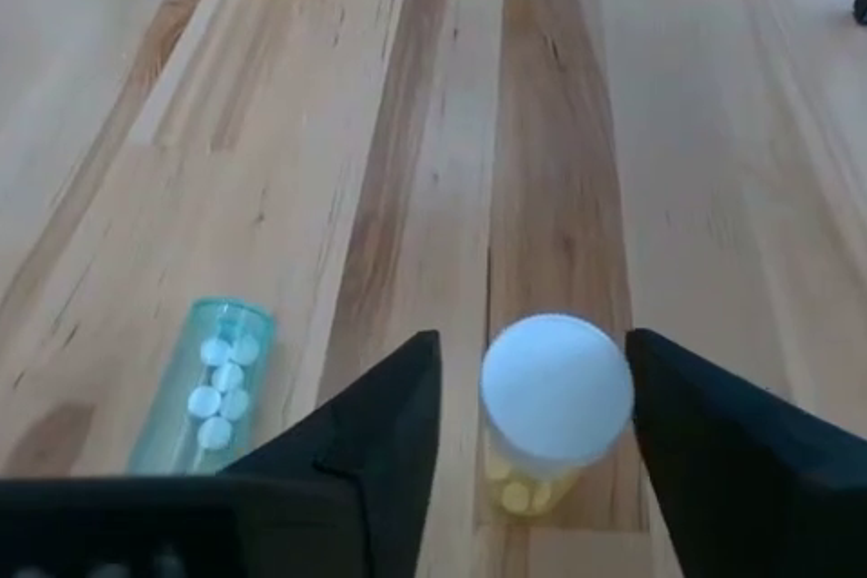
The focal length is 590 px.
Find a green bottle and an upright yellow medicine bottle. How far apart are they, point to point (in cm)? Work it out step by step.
Green bottle: pixel (219, 375), depth: about 15.7 cm
Upright yellow medicine bottle: pixel (558, 401), depth: about 9.6 cm
Difference across the image: about 8.4 cm
Depth difference = 15.7 - 9.6 = 6.1 cm
Total distance = sqrt(difference across the image^2 + depth difference^2) = sqrt(8.4^2 + 6.1^2) = 10.4 cm
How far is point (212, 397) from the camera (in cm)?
15.4
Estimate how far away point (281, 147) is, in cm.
20.9
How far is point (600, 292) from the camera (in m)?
0.18
